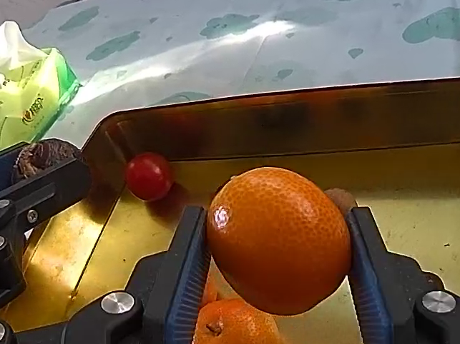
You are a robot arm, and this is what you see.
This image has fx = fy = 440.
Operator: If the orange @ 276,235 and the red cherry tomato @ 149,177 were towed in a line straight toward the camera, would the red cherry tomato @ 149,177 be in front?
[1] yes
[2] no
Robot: 2
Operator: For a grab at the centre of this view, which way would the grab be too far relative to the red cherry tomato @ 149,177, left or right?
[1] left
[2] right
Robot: 2
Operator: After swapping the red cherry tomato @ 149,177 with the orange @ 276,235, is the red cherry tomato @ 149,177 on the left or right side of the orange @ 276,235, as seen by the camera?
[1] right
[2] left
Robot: 1
